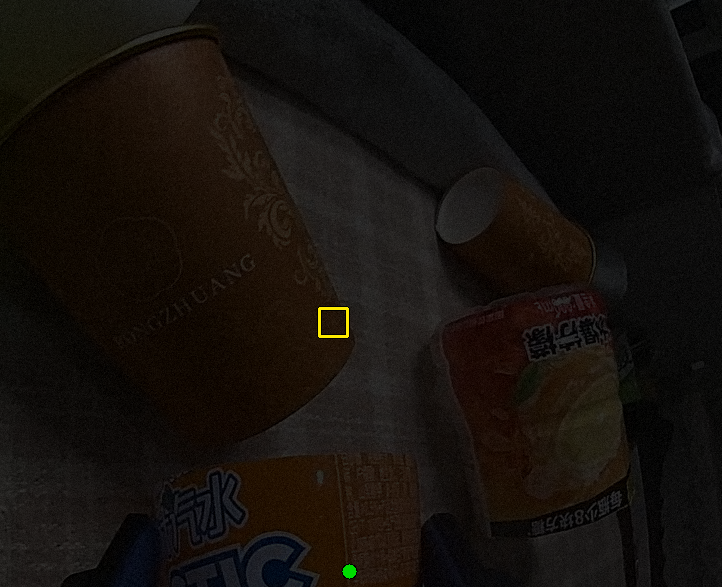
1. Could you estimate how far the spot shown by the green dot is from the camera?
Looks like 86 millimetres.
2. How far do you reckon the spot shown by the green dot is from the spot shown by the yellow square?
55 millimetres or so.
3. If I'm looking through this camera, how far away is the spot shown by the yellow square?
Depth: 120 millimetres.
